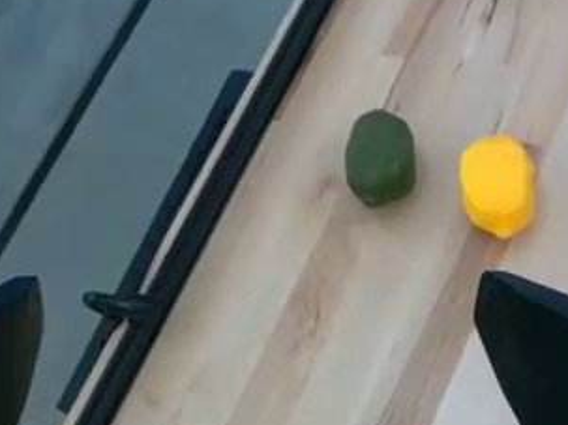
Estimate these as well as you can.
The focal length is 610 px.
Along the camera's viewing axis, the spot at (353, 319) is 45.5 centimeters out.
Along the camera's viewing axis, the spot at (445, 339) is 42.6 centimeters out.
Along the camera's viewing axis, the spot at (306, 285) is 48.1 centimeters out.
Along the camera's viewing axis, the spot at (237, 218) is 53.4 centimeters out.
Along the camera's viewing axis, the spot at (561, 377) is 9.1 centimeters out.
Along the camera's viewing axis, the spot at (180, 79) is 192.4 centimeters out.
